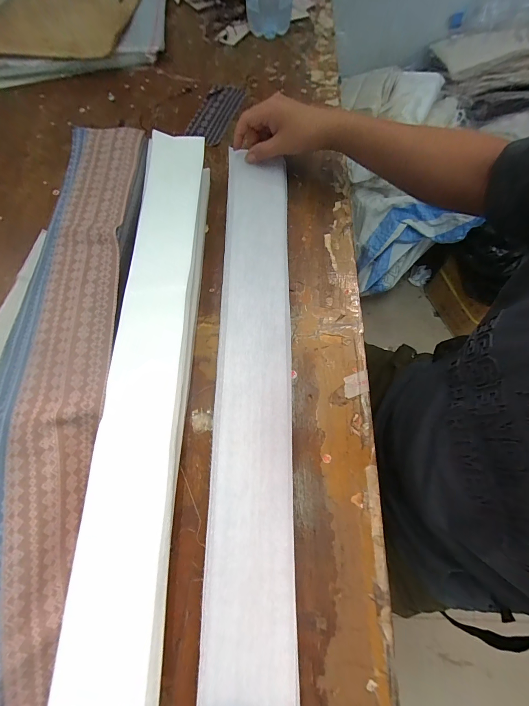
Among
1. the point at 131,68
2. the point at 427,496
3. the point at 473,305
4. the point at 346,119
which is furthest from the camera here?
the point at 473,305

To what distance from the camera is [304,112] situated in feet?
1.224

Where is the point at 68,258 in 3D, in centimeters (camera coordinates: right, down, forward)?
(-22.7, -10.9, 34.5)

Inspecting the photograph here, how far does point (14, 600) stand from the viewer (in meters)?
0.240

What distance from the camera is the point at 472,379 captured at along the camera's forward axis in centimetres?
27.9

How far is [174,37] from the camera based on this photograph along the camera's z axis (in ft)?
1.997

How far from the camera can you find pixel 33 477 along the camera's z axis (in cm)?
26.5

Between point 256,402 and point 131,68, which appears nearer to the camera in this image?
point 256,402

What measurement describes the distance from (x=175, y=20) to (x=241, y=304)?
69.1cm

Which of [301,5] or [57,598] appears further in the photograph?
[301,5]

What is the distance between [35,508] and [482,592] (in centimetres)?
48.2

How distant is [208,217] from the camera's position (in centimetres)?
44.1

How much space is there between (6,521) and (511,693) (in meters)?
1.241

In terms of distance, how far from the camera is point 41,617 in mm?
250

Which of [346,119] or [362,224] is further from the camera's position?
[362,224]

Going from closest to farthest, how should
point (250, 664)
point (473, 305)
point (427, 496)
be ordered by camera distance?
point (250, 664)
point (427, 496)
point (473, 305)

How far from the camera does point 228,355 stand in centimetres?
34.3

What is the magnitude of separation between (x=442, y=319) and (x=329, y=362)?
1010 millimetres

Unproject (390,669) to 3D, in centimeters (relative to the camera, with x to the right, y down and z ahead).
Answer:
(11.1, 27.7, 26.1)

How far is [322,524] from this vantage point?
11.84 inches

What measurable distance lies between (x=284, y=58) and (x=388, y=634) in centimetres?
86.9

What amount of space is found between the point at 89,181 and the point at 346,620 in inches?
22.34

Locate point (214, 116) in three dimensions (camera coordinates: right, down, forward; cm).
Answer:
(-8.7, -41.4, 52.1)
